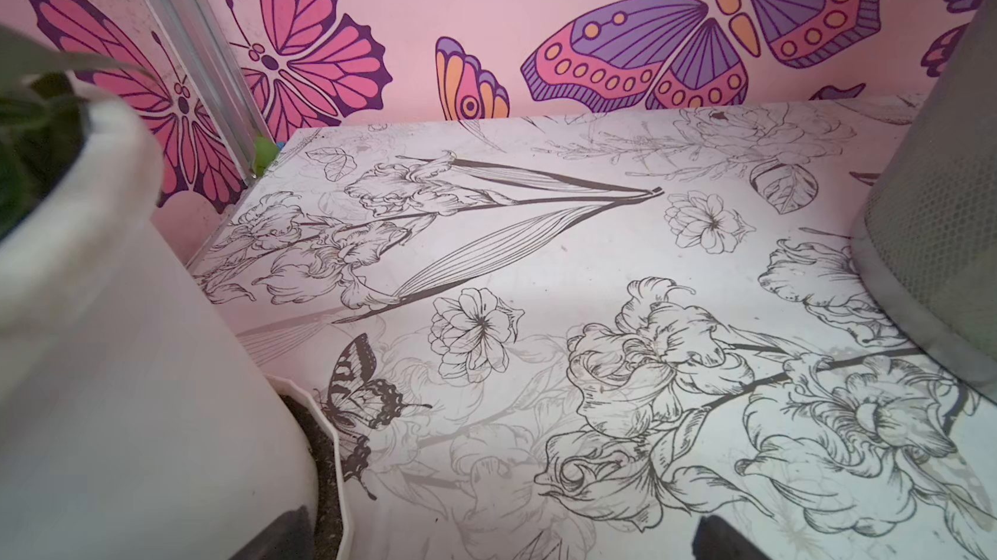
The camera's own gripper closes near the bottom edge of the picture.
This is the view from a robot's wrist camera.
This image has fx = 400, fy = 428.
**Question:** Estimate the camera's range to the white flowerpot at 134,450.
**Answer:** 3.2 inches

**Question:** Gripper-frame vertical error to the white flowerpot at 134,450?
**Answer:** up by 1.1 inches

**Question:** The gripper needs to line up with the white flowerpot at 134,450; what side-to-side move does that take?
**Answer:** left by 3.0 inches

